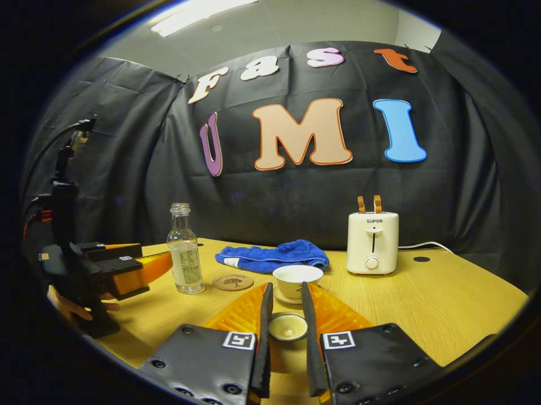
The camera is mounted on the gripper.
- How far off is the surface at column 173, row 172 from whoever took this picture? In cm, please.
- 93.0 cm
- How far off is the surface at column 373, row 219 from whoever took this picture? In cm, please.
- 34.7 cm
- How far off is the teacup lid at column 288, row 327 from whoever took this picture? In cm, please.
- 9.2 cm
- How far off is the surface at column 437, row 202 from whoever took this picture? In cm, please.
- 41.8 cm
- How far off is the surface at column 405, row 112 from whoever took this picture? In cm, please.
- 45.1 cm
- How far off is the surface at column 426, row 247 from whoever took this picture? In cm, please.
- 45.0 cm
